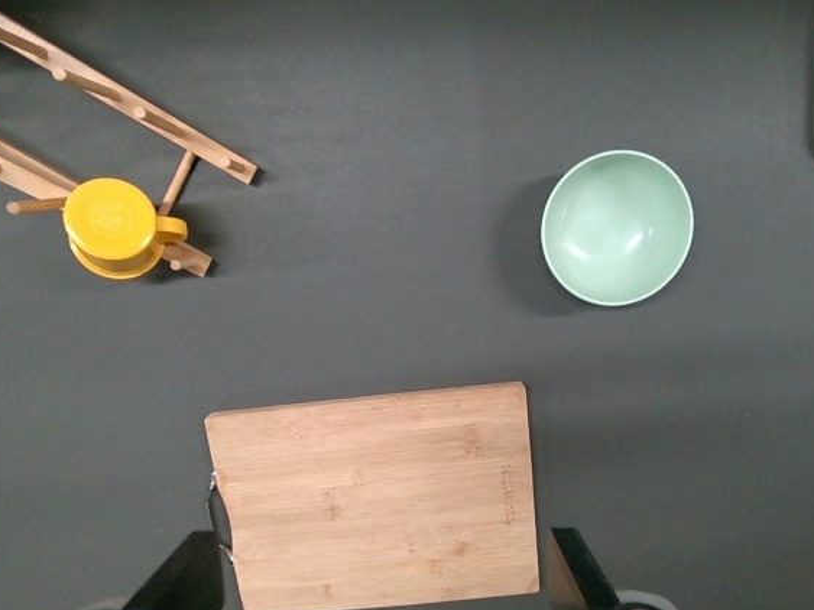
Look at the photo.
### Is the wooden cutting board at (383, 499) more than 18 cm in width?
yes

### If I'm looking through this camera, how far away is the wooden cutting board at (383, 499)?
59.1 cm from the camera.

